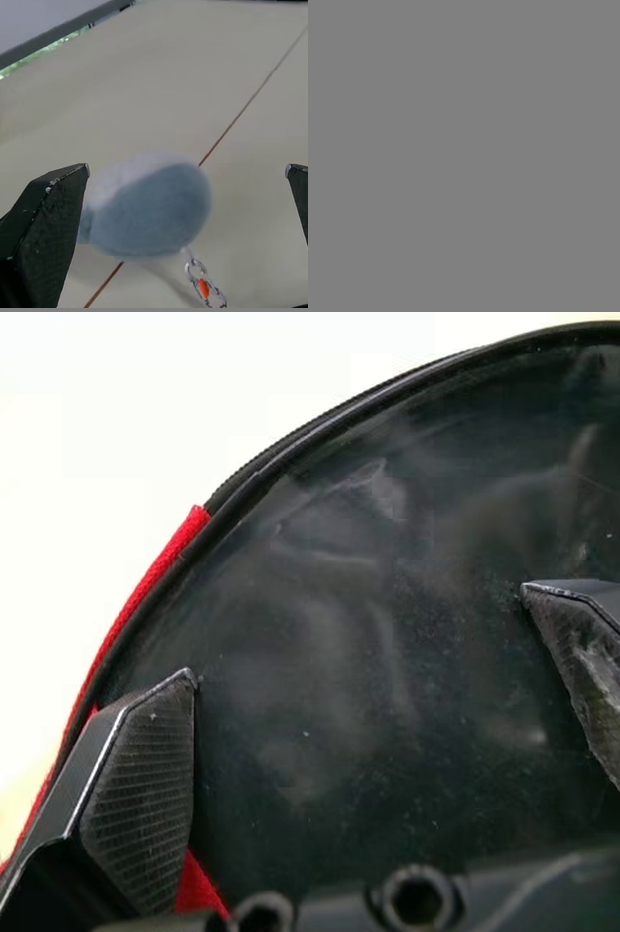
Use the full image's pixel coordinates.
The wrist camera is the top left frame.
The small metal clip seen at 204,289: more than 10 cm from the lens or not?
yes
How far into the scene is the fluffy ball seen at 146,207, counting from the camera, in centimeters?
20.4 cm
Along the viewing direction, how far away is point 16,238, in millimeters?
59 mm
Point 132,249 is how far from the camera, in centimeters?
19.1 cm
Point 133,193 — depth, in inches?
8.4 in
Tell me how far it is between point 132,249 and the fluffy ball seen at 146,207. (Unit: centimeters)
3.1 cm
